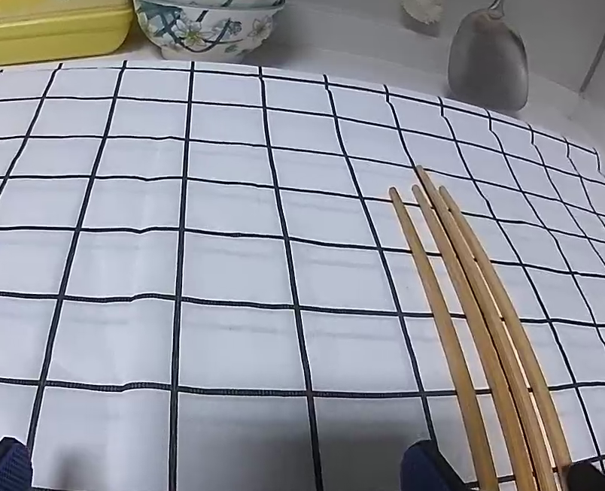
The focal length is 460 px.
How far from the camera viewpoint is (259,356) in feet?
0.528

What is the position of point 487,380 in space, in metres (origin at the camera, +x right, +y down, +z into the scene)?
(0.080, 0.053, 0.178)

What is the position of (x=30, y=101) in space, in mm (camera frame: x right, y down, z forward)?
(-163, -96, 242)

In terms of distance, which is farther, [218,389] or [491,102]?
[491,102]

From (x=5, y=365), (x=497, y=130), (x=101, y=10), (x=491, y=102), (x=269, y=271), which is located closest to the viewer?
(x=5, y=365)

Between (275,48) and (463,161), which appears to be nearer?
(463,161)

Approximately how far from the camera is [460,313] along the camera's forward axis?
0.664ft

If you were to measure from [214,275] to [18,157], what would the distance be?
0.133m

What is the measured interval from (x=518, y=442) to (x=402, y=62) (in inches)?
15.47

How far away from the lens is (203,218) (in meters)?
0.205

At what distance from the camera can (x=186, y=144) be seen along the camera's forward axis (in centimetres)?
24.5

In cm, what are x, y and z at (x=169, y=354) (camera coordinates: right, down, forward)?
(-4.6, 3.7, 15.1)

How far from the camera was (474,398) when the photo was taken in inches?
6.68

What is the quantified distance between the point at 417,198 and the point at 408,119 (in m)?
0.085

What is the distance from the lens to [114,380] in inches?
5.47

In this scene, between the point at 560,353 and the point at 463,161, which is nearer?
the point at 560,353

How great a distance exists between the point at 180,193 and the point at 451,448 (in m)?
0.163

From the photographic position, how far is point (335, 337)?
0.577ft

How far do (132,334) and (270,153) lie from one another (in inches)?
5.49

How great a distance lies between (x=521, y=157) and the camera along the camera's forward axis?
339mm

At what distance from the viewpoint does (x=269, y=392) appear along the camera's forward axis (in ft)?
0.496

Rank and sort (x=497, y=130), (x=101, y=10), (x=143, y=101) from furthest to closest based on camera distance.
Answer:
(x=497, y=130)
(x=101, y=10)
(x=143, y=101)

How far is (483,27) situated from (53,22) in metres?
0.356
